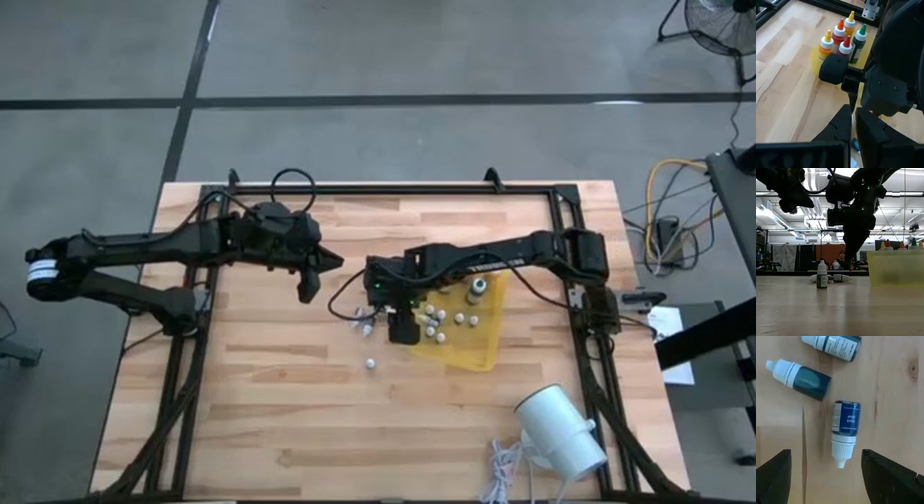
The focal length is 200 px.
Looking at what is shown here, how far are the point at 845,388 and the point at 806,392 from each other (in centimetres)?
3.2

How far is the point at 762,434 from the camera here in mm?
151

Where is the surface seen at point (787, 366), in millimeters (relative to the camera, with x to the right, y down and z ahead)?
(-37, -37, 137)

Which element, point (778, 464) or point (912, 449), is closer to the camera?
point (778, 464)

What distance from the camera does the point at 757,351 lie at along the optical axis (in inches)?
5.89

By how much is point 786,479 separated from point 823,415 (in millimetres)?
77

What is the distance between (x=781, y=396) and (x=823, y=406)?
34mm

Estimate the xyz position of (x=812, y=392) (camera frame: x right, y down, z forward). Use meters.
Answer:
(-0.020, -0.019, 0.139)

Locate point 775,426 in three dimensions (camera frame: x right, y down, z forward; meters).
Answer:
(-0.050, 0.005, 0.152)

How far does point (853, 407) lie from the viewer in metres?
0.139

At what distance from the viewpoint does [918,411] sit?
0.535 ft

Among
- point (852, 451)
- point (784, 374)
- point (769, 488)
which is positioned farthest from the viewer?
point (852, 451)

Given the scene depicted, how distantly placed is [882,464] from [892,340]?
0.351 ft

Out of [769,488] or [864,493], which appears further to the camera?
[864,493]

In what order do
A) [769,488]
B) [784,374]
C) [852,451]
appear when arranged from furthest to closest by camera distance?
[852,451] → [784,374] → [769,488]

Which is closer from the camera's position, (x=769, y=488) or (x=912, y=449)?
(x=769, y=488)

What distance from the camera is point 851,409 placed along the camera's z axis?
0.138m

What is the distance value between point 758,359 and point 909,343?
0.379ft

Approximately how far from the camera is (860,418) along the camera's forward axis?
0.159 meters

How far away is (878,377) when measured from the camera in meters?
0.160

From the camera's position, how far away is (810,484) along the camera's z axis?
156 millimetres

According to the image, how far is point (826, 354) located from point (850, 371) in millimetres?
22

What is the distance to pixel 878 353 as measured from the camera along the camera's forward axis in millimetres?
159
